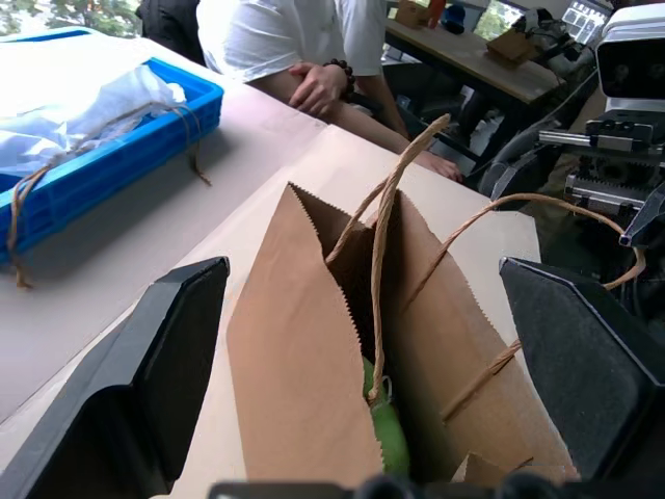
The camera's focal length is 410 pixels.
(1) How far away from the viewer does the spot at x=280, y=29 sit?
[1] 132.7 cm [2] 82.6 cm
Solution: 2
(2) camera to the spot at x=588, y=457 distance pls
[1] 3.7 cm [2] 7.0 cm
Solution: 2
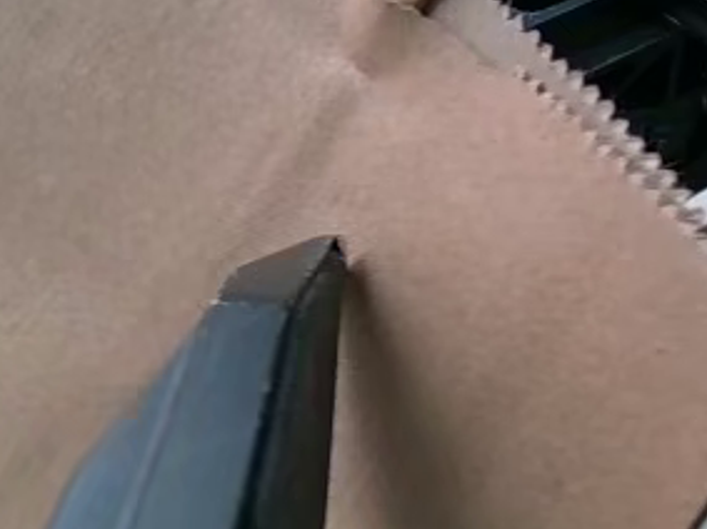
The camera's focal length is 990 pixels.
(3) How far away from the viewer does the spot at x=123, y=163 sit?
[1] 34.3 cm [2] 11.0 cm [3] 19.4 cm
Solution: 2
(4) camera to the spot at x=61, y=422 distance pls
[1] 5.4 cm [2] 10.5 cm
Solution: 2
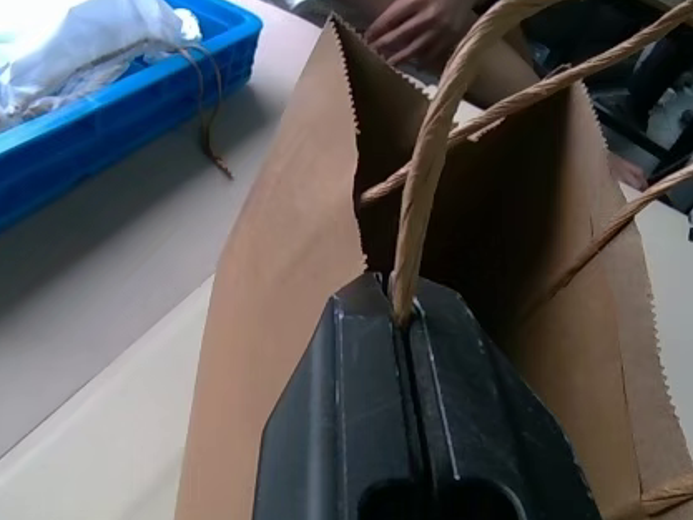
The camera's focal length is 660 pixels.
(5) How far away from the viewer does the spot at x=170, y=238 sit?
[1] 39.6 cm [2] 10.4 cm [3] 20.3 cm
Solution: 1
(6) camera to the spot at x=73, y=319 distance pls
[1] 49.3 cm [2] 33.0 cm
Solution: 2
